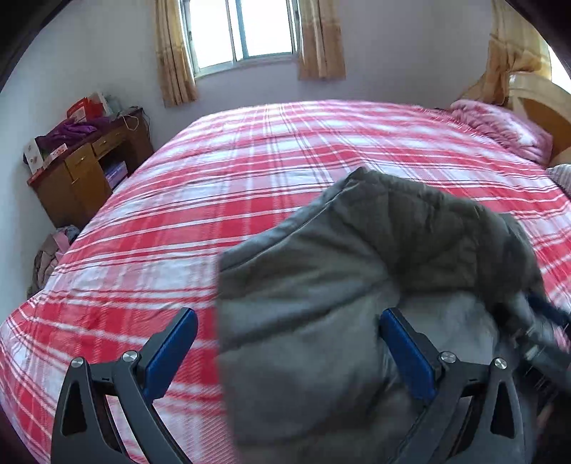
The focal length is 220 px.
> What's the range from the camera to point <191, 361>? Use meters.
Maybe 0.145 m.
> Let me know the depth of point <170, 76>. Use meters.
I'd estimate 1.242 m.
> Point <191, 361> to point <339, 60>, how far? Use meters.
The distance is about 2.035 m.
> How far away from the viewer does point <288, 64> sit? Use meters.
Point <288, 64> sits about 1.396 m away.
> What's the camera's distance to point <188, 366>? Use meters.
0.142 m or so.
